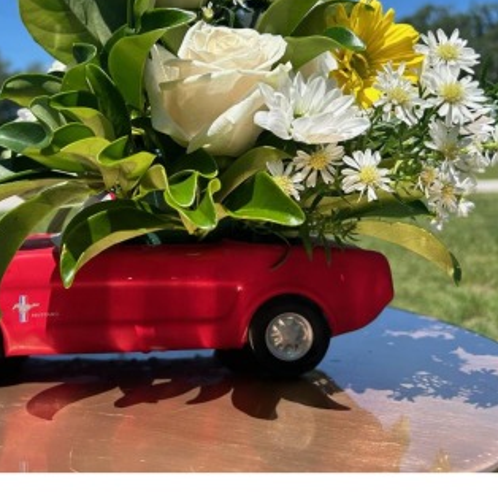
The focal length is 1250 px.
Operator: What's the z-distance of the white daisy at pixel (x=310, y=111) from the camera, in cm?
Robot: 59.5
Operator: How far does the yellow gerbera daisy at pixel (x=375, y=49) lie from the point of view of this shot, in cm?
Robot: 65.6
Operator: depth from camera for the car planter
Measure in cm.
Robot: 64.9
Operator: Depth estimate for the green leaf at pixel (x=13, y=240), please. Measure in cm.
Robot: 62.0
Operator: Tell me the distance from the camera to the white rose at pixel (x=213, y=86). Measure in cm.
Robot: 60.6
Operator: Guess how far the surface at (x=438, y=57) is from the lens. Measure in cm.
Robot: 61.8
